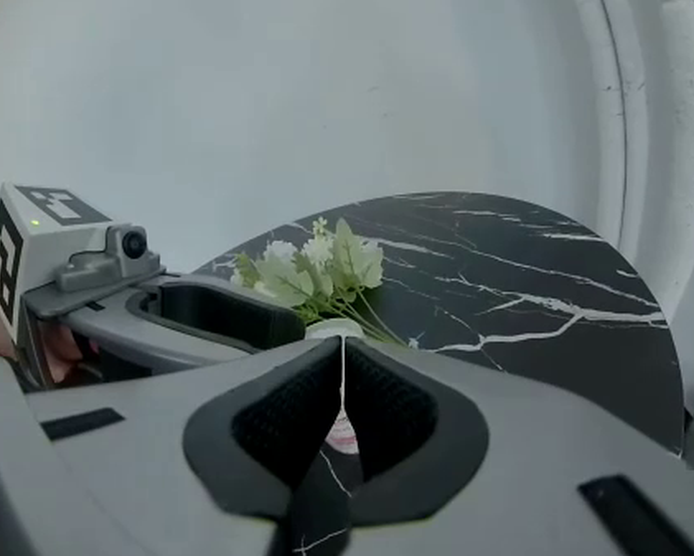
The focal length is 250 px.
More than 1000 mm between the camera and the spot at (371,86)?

nope

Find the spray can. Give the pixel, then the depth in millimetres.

spray can not visible

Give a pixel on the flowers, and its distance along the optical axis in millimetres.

(314,264), 284 mm

